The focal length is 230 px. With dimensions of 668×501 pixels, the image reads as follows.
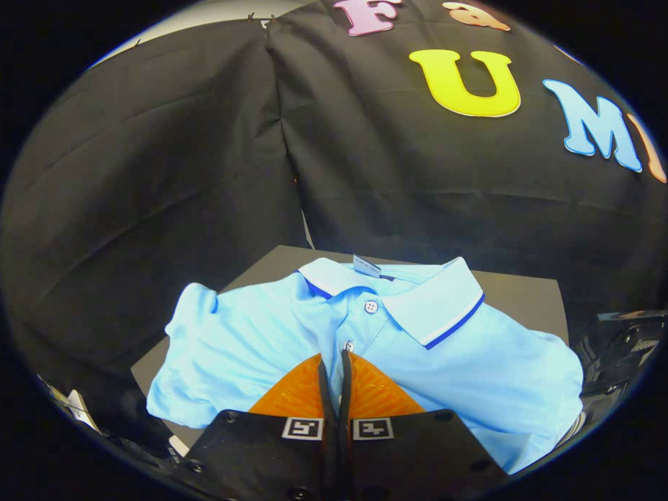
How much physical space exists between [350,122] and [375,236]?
17.97 inches

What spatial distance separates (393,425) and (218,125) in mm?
783

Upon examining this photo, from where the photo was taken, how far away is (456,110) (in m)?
0.490

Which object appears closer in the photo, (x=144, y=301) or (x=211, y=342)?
(x=211, y=342)

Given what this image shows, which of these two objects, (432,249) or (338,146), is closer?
(338,146)

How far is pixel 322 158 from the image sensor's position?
715mm

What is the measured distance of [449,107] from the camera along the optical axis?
19.54 inches

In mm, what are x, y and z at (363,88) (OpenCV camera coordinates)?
(83, -577, 552)

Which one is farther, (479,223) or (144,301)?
(479,223)

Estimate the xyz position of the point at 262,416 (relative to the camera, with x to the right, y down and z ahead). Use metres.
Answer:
(-0.027, 0.068, 0.061)

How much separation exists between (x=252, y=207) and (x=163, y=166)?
1.064ft

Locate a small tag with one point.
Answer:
[367,266]

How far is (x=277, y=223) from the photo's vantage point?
0.769 metres

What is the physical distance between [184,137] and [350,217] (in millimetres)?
626

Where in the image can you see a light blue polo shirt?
(277, 339)

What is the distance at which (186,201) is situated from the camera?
21.48 inches

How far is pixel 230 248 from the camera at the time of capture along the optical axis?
672 millimetres

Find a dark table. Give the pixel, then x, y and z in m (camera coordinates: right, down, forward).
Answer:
(521, 296), at (0.192, 0.051, 0.180)

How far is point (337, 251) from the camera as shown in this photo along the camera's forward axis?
2.981 feet

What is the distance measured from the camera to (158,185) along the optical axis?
1.554 ft
